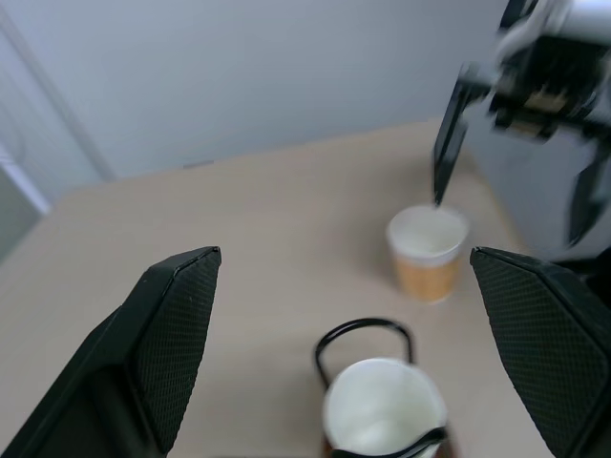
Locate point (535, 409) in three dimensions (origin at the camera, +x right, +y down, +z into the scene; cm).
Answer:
(4.6, 3.6, 7.6)

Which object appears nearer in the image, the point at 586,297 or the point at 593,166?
the point at 586,297

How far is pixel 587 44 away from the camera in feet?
0.594

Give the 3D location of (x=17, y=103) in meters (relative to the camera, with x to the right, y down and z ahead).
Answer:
(-0.725, -0.323, 0.932)

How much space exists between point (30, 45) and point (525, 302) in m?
1.109

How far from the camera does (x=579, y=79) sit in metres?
0.195

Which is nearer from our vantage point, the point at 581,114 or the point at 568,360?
the point at 568,360

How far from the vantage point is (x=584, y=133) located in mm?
216

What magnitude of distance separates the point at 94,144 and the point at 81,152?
5.5 centimetres

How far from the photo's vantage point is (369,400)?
0.267 meters

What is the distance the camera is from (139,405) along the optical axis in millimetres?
61

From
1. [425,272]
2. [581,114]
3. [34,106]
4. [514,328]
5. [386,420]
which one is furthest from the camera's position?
[34,106]

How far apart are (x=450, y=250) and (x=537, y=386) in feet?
0.886

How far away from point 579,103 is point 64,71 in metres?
1.025

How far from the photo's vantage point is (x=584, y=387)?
6.2 centimetres

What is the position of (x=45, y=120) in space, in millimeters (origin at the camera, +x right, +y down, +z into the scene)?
(-672, -287, 956)

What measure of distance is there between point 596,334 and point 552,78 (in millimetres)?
190

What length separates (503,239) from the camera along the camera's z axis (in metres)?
0.425

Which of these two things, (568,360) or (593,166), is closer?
(568,360)

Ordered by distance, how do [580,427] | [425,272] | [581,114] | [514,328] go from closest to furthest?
[580,427] → [514,328] → [581,114] → [425,272]

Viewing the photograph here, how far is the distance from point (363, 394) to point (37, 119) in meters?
1.084

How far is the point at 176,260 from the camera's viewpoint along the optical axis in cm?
8.4

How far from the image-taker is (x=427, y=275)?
0.356 meters
